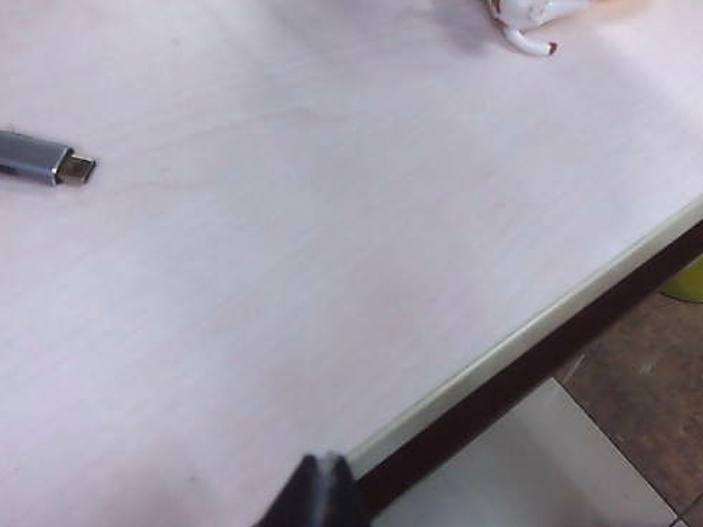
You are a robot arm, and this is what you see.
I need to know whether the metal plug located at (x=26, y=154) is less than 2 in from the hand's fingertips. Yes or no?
No
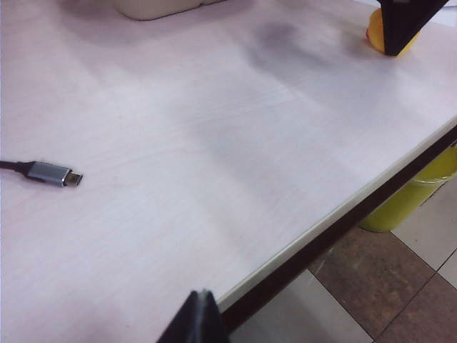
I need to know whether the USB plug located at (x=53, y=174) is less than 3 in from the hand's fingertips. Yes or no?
No
